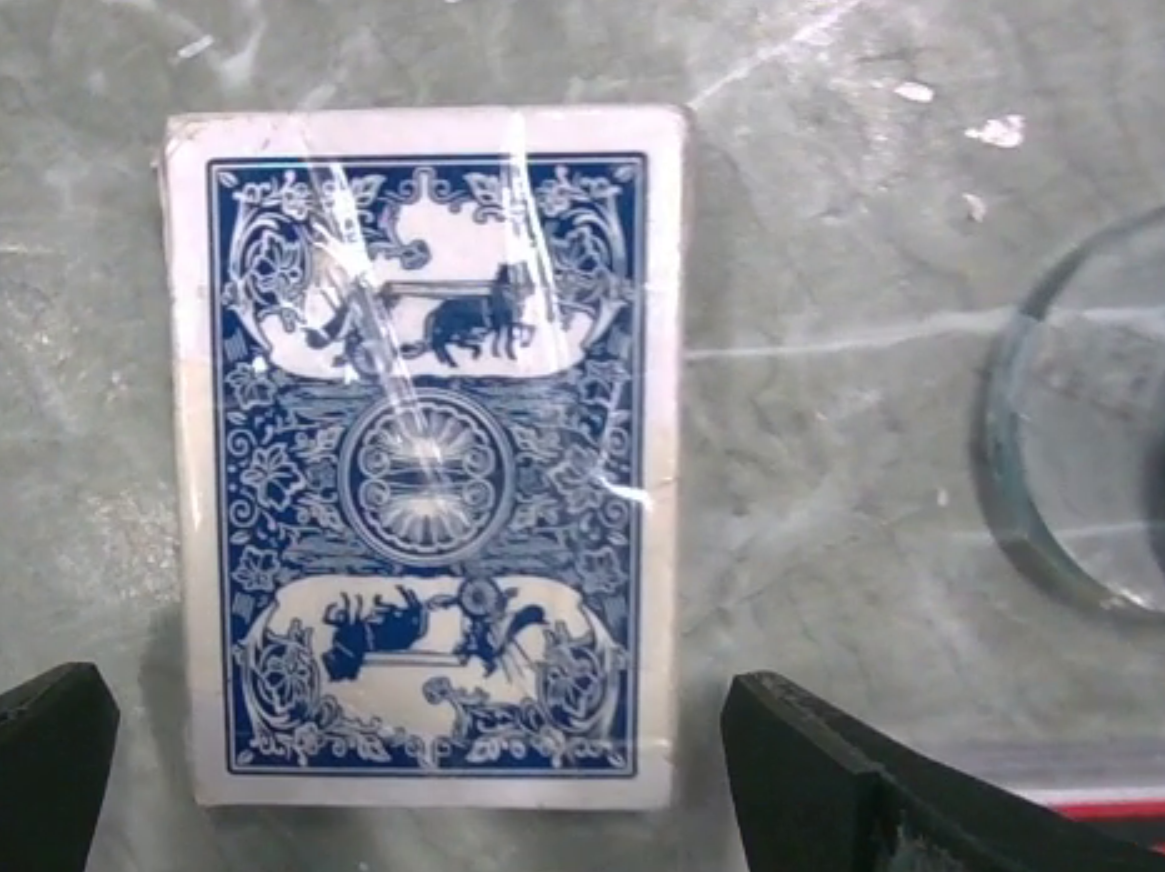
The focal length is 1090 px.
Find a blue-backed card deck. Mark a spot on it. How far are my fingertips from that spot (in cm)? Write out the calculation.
Where the fingertips would meet: at (415, 693), depth ≈ 14.9 cm
Blue-backed card deck: at (426, 251), depth ≈ 13.6 cm
Ahead = object depth - fingertip depth = 13.6 - 14.9 = -1.3 cm
Right of the fingertips ≈ 0.2 cm
Down from the fingertips ≈ -5.7 cm
Straight-line distance = √(ahead² + right² + down²) = √((-1.3)² + 0.2² + (-5.7)²) = 5.8 cm
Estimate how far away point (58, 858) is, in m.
0.13
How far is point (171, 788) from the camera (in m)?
0.17
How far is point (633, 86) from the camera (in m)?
0.15
